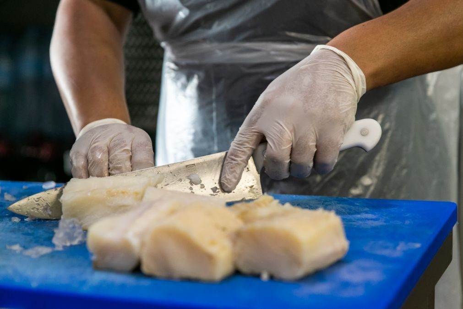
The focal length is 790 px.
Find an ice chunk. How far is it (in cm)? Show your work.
Location: (68, 233)
Edge pixels: (54, 244), (79, 224)
Apparent size = √((79 - 54)² + (244 - 224)²) = 32 px
Physical size ≈ 2.8 cm
Depth = focal length · physical size / apparent size = 790 · 2.8 / 32 = 69.1 cm
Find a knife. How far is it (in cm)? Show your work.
Location: (204, 171)
Edge pixels: (10, 210), (379, 135)
Apparent size = √((379 - 10)² + (210 - 135)²) = 377 px
Physical size ≈ 38.0 cm
Depth = focal length · physical size / apparent size = 790 · 38.0 / 377 = 79.6 cm
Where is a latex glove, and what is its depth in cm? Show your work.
Location: (299, 118)
Edge pixels: (227, 191), (355, 63)
Apparent size = √((355 - 227)² + (191 - 63)²) = 181 px
Physical size ≈ 18.3 cm
Depth = focal length · physical size / apparent size = 790 · 18.3 / 181 = 79.9 cm
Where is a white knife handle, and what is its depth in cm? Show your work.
Location: (351, 139)
Edge pixels: (252, 158), (381, 131)
Apparent size = √((381 - 252)² + (158 - 131)²) = 132 px
Physical size ≈ 13.4 cm
Depth = focal length · physical size / apparent size = 790 · 13.4 / 132 = 80.2 cm
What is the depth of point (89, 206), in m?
0.730
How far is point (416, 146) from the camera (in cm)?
98.8
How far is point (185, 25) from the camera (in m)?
1.035
